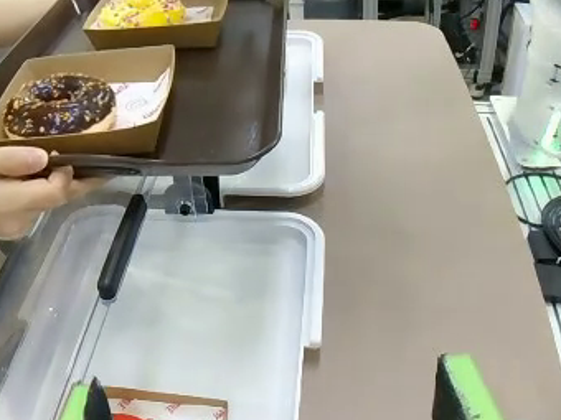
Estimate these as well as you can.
distance the point at (462, 229) and the point at (489, 89)
I need it in centimetres. Answer in JSON.
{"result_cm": 210.8}
What's the depth to the point at (261, 228) (centimetres)? Answer in JSON.
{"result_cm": 66.8}
What's the distance from my viewpoint to the point at (424, 287) (centimetres)? Answer in JSON.
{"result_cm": 62.3}
Taking 600 cm as the threshold, is the point at (489, 89) beyond it from the camera? Answer in JSON.
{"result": false}
